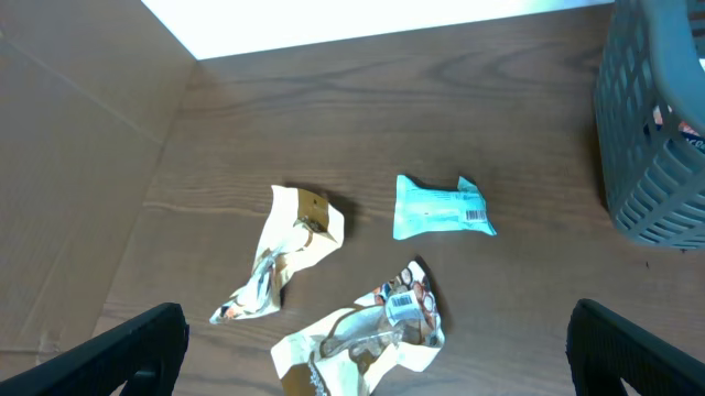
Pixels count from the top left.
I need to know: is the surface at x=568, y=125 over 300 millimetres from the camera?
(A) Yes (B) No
(A)
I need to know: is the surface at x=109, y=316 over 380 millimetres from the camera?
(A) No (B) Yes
(B)
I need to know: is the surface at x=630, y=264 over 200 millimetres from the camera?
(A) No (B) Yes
(B)
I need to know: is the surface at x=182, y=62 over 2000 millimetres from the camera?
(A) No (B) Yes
(A)
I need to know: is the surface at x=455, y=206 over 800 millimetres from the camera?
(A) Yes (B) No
(B)
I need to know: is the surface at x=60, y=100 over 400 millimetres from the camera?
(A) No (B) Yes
(B)
